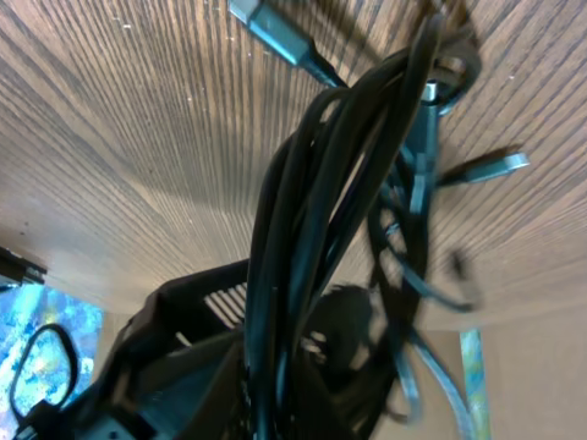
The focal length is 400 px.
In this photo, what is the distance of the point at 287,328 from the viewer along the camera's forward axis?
81mm

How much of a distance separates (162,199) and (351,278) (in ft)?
0.796

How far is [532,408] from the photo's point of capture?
2.242 ft

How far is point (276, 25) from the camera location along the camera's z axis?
5.33 inches

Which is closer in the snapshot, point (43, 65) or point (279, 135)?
point (43, 65)

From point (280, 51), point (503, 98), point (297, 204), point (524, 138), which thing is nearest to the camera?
point (297, 204)

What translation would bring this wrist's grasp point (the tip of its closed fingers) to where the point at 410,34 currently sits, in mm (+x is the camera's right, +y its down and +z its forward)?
(47, -99, 46)

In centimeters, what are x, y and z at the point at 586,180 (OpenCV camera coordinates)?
(16.9, -2.3, 23.8)

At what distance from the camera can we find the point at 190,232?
0.346 m

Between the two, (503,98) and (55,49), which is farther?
(503,98)

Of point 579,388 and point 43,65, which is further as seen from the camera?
point 579,388

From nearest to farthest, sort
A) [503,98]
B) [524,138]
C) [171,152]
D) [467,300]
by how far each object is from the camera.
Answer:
[503,98], [524,138], [171,152], [467,300]

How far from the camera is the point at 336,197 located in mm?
88

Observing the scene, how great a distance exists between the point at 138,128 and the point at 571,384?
69.7 centimetres

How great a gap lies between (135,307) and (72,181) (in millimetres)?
574

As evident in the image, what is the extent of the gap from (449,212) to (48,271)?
0.492 m

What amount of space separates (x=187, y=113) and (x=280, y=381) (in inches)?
5.71

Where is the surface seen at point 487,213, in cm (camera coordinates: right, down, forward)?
(13.6, -0.5, 28.6)

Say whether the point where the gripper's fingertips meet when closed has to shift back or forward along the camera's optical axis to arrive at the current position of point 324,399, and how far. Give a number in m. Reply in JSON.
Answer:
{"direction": "back", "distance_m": 0.029}

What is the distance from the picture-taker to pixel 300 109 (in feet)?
0.595

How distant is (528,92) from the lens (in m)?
0.168

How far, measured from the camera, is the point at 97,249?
404mm

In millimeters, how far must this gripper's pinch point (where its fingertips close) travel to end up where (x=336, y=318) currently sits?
59

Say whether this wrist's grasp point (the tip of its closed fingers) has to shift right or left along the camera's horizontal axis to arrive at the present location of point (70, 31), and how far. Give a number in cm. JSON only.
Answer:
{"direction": "left", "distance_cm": 7.6}

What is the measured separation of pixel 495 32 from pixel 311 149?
0.094 metres

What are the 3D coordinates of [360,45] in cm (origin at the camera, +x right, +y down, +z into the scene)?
(2.4, -6.4, 14.6)

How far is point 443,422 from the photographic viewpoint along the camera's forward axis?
0.856 metres
